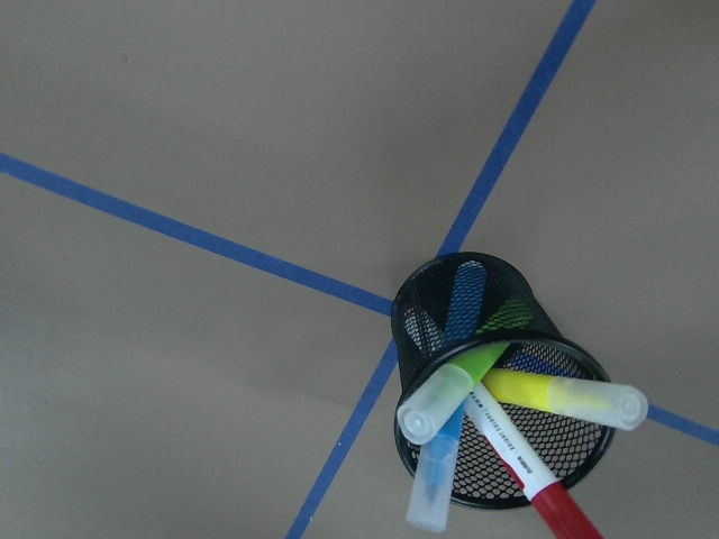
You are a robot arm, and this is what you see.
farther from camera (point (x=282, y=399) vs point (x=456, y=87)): point (x=282, y=399)
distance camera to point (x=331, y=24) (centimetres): 24
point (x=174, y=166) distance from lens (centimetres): 27
